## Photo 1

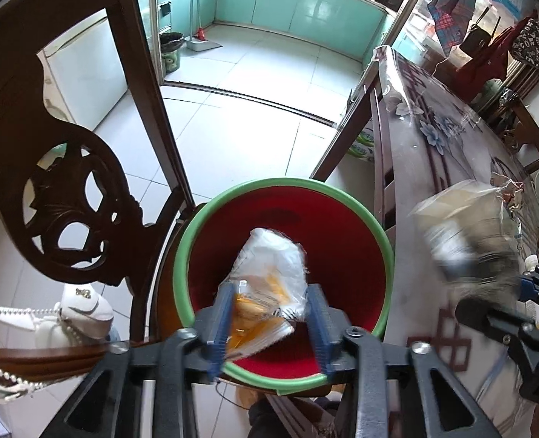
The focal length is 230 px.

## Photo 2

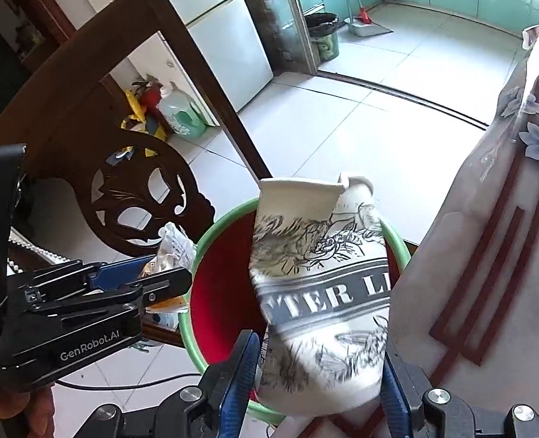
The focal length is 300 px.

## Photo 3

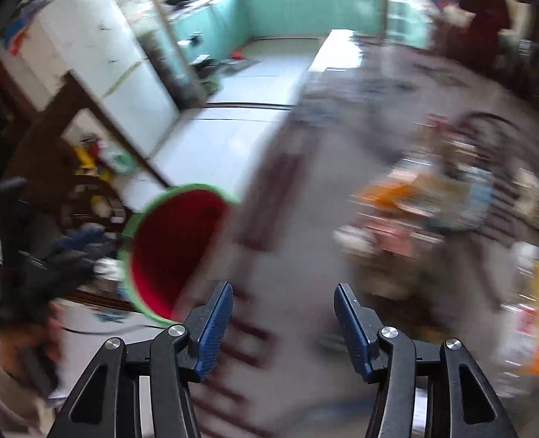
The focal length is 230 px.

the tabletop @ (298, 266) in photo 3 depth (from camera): 21.0 centimetres.
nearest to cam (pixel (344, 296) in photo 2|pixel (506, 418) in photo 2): Pixel (506, 418) in photo 2.
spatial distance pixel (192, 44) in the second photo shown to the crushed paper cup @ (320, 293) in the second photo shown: 38.8 centimetres.
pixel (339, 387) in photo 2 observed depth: 7.4 centimetres.
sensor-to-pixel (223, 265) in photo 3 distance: 22.7 centimetres.
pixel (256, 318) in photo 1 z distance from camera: 10.7 centimetres.
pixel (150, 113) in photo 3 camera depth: 135.3 centimetres.
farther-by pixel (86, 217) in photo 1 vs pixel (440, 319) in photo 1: 4.1 centimetres.
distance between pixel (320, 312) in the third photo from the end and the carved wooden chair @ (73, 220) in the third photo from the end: 24.5 centimetres.
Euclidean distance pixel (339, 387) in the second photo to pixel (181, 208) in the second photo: 41.3 centimetres.
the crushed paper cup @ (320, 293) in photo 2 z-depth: 9.3 centimetres.
